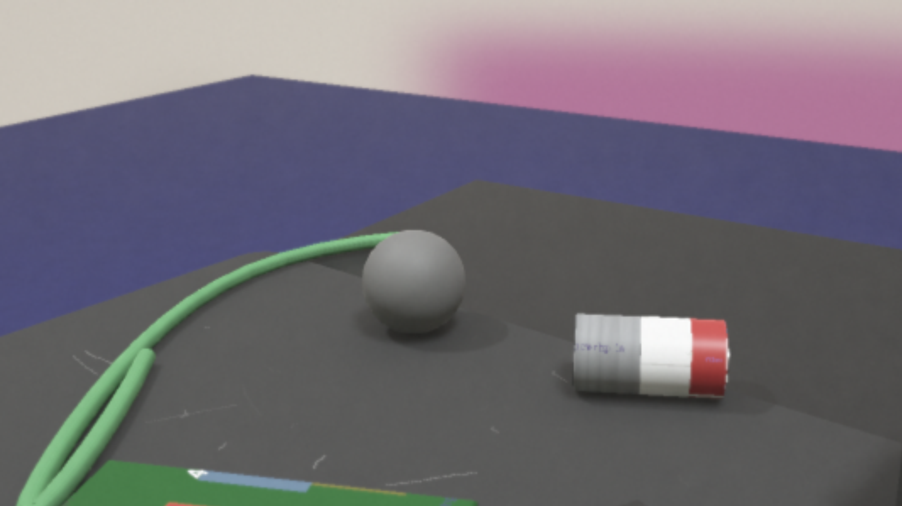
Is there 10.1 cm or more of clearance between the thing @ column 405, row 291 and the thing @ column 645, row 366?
no
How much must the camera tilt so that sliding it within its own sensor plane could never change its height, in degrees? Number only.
70
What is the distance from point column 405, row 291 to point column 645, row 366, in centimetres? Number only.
9.4
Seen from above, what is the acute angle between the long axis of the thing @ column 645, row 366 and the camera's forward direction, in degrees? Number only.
80
